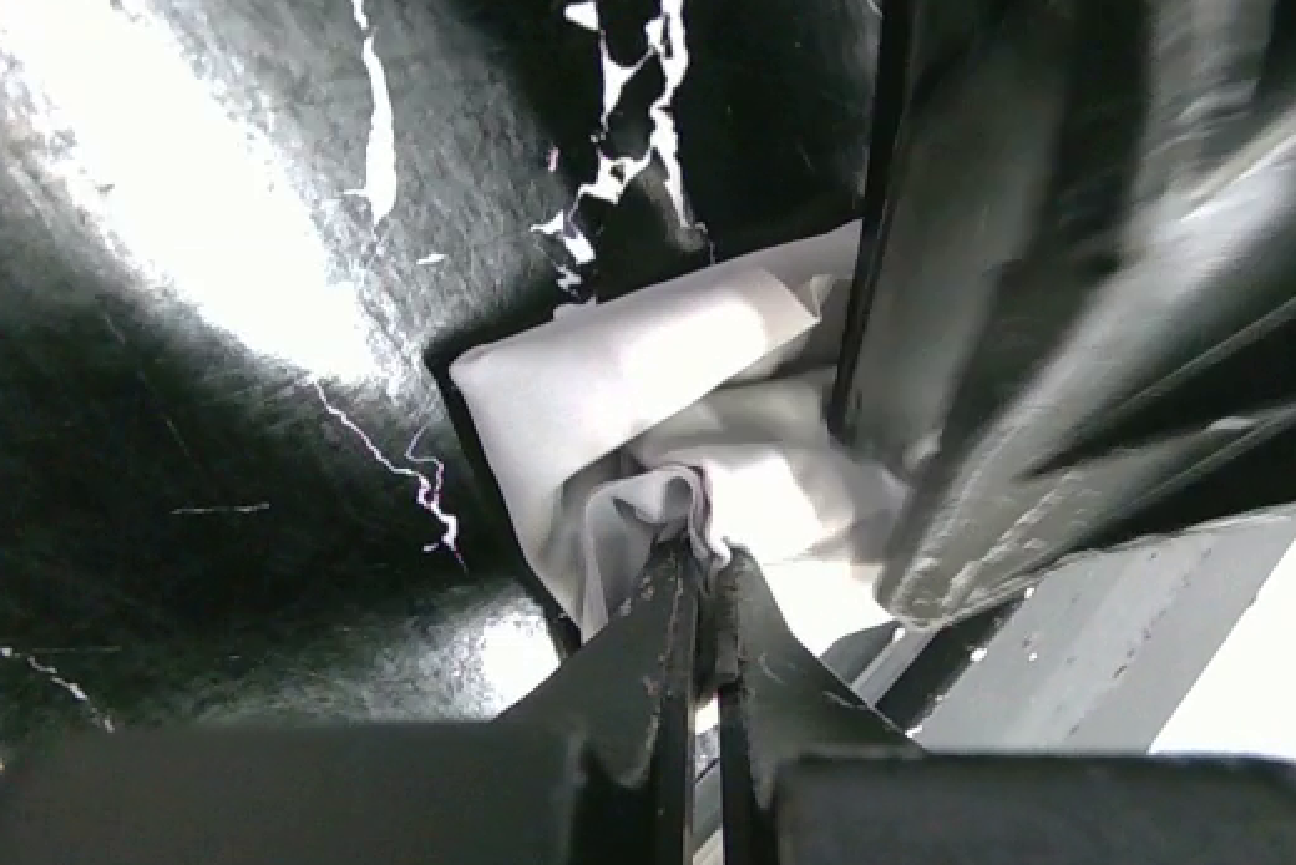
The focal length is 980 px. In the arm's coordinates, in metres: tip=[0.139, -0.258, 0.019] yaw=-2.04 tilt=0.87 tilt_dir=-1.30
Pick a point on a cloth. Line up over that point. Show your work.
Cloth: at (649, 420)
Where the gripper would land: (666, 549)
Offset right in the picture ≈ -0.010 m
Offset up in the picture ≈ 0.025 m
Picture right, in the arm's axes = (cos(yaw), sin(yaw)) = (cos(-2.04), sin(-2.04)) = (-0.452, -0.892)
Picture up, in the arm's axes = (-sin(yaw), cos(yaw)) = (0.892, -0.452)
Move = offset right · picture right + offset up · picture up = -0.010 · (-0.452, -0.892) + 0.025 · (0.892, -0.452) = (0.027, -0.002) m
New position = tip + move = (0.139, -0.258) + (0.027, -0.002) = (0.166, -0.260) m
Length of the move = √(0.027² + (-0.002)²) = 0.027 m
Lined up before moving (within 0.02 m)? 0.027 ≥ 0.02, so no
